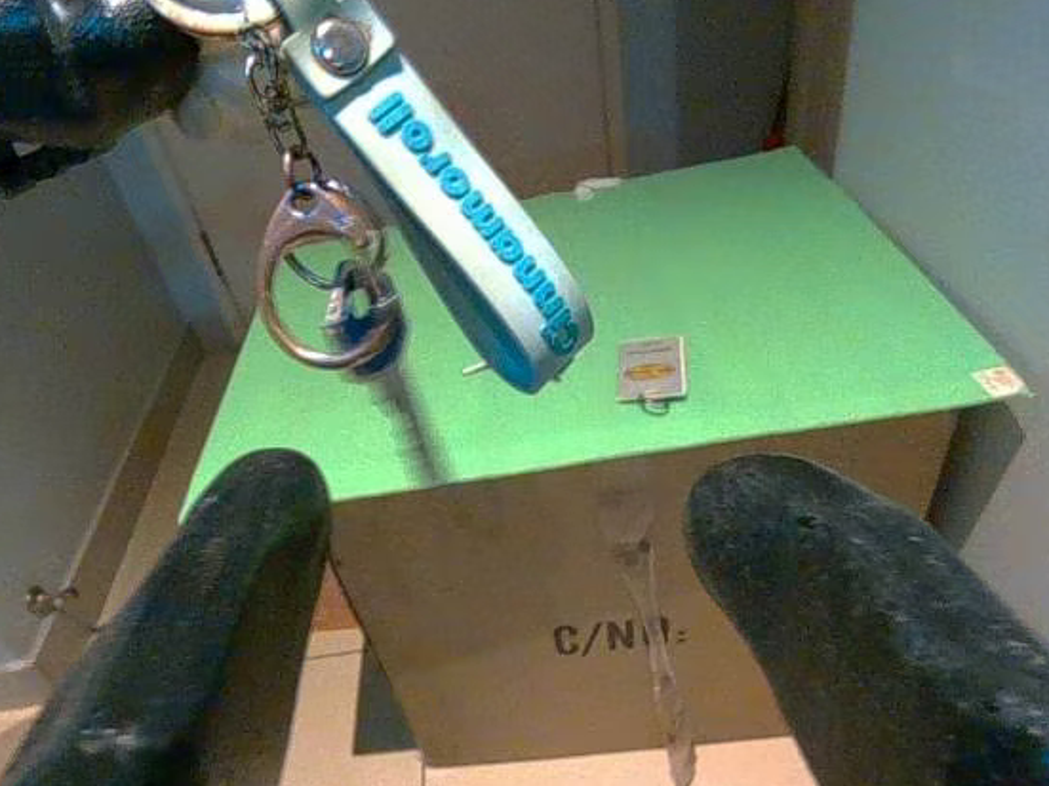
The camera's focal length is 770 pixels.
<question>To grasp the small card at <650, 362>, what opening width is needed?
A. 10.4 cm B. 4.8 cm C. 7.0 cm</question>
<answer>B</answer>
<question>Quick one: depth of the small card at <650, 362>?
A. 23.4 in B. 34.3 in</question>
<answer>A</answer>
